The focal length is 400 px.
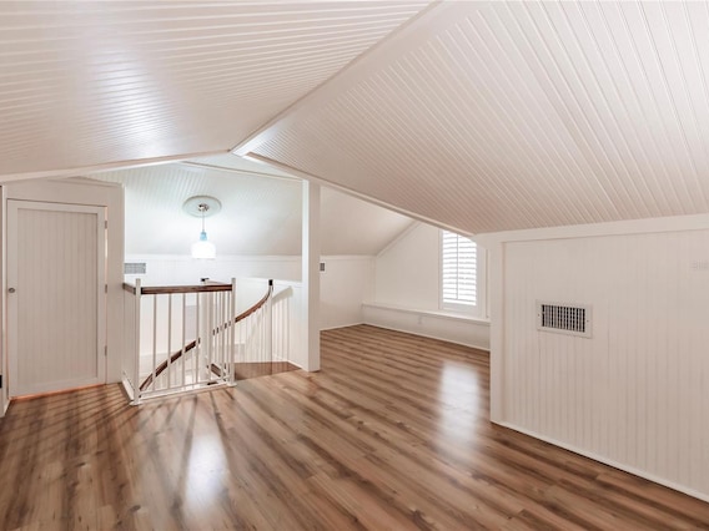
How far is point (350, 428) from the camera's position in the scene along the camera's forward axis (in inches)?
117

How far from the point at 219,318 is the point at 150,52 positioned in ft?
12.2

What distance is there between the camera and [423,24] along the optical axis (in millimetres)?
1414

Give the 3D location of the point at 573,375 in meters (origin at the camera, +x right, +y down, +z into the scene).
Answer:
(1.43, 0.72, 2.68)

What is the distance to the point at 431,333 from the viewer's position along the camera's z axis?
21.1 ft

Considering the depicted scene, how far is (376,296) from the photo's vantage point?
7906 millimetres

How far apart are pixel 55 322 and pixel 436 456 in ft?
11.5

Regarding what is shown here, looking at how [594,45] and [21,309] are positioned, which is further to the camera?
[21,309]

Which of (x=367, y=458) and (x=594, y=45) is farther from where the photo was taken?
(x=367, y=458)

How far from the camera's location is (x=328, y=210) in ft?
19.0

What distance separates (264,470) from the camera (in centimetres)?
234

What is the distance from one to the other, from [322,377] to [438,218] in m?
2.16

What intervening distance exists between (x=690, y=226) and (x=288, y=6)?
2.30m

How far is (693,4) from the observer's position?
1.21 metres

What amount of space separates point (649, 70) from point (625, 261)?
134cm

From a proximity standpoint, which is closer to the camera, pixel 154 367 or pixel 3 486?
pixel 3 486

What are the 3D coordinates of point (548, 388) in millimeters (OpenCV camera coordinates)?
(1336, 849, 2817)

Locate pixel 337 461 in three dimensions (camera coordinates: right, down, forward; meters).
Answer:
(-0.11, 1.22, 2.46)

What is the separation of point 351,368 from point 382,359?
22.7 inches

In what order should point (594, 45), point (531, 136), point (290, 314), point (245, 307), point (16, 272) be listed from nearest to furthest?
point (594, 45), point (531, 136), point (16, 272), point (290, 314), point (245, 307)

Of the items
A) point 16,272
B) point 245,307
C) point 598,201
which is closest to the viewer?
point 598,201

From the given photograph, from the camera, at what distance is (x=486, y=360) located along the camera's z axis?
503 cm

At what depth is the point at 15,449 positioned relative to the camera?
2508 millimetres
